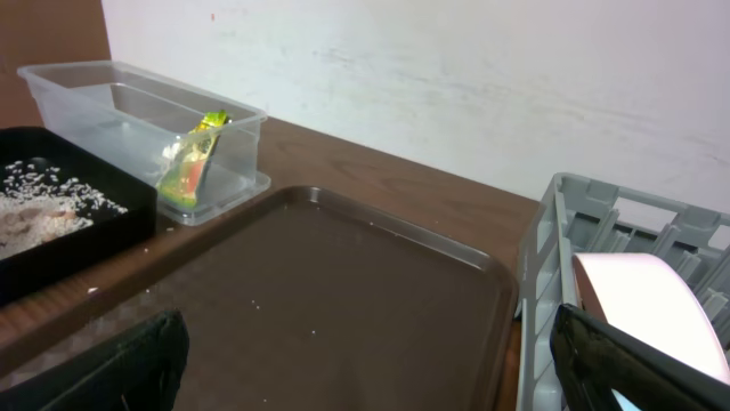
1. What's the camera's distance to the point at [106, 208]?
16.0 in
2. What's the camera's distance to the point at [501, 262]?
16.0 in
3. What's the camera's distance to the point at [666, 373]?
2.4 in
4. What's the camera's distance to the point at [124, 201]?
16.1 in
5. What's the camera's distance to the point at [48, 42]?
31.2 in
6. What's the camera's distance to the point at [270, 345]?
11.2 in
